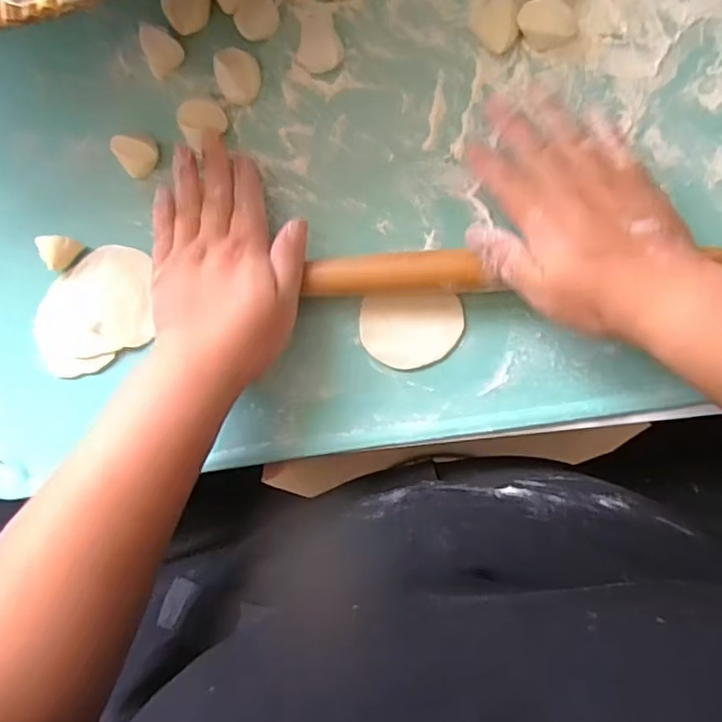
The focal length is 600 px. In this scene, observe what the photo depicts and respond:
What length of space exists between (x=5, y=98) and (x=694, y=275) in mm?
443

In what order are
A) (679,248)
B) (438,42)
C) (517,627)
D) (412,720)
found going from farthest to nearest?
(438,42) > (679,248) > (517,627) > (412,720)

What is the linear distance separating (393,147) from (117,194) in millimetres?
189

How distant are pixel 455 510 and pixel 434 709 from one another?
6.36 inches

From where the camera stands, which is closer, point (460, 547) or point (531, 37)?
point (460, 547)

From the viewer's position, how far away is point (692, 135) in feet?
1.188

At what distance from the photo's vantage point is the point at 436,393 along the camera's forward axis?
371mm

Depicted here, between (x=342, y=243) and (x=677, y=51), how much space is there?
9.29 inches

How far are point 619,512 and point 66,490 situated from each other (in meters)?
0.294

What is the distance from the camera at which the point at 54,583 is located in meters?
0.262

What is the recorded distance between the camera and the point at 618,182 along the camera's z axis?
32.0 centimetres

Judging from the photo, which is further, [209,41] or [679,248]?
[209,41]

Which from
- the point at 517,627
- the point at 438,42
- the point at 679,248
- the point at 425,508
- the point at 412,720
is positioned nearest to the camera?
the point at 412,720

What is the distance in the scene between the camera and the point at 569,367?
36.4 centimetres

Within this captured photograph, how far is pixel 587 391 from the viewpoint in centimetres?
36.2

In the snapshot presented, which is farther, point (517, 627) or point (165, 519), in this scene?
point (165, 519)

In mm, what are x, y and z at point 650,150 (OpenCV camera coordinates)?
(178, -129, 366)

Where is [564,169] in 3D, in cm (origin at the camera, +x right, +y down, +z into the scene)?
(11.1, -10.5, 32.7)

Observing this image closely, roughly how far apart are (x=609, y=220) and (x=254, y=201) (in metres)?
0.204

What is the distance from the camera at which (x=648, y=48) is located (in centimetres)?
36.6

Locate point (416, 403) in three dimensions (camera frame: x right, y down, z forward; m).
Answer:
(0.035, 0.027, 0.372)

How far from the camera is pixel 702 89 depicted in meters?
0.363

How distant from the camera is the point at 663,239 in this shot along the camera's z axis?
0.977ft
